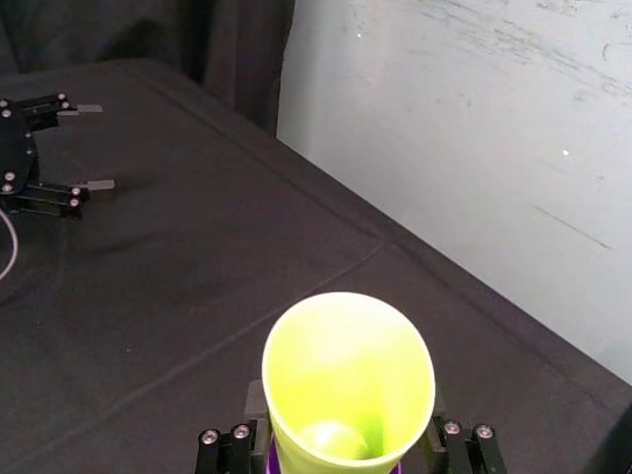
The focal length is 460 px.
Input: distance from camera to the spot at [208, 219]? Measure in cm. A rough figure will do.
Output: 48 cm
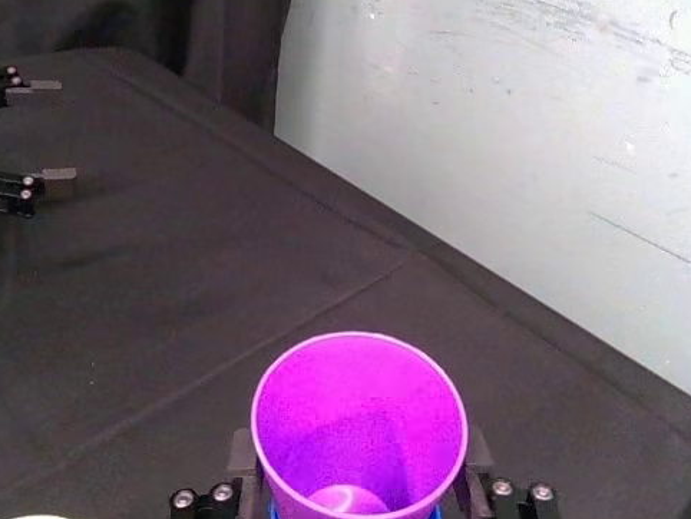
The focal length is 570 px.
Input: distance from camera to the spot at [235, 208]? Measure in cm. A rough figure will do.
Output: 50 cm
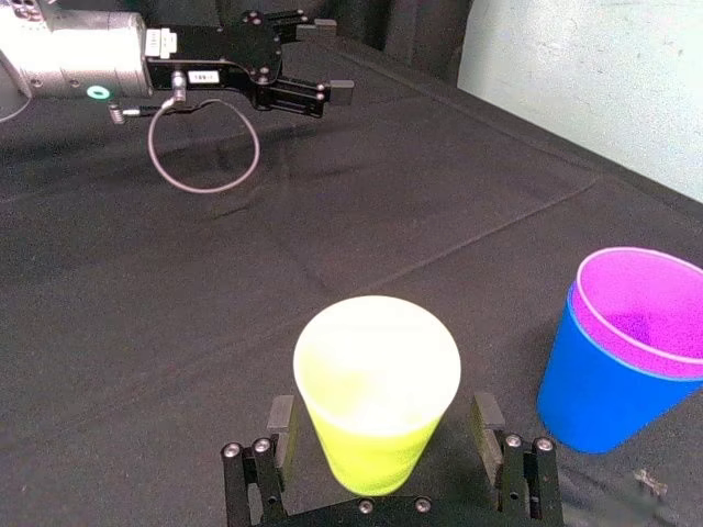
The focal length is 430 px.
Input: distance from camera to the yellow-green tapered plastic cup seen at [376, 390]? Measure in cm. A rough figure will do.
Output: 20 cm
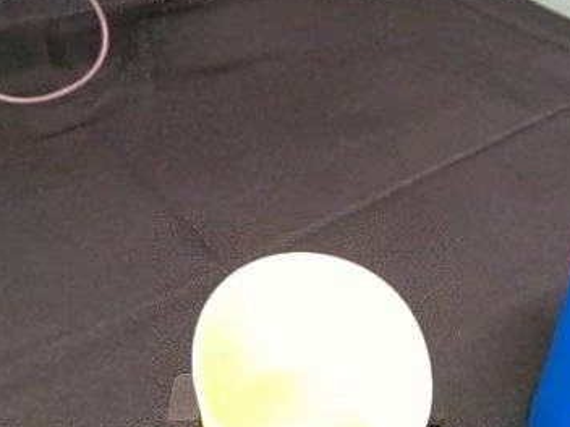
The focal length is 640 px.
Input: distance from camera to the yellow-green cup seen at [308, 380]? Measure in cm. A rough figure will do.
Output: 18 cm
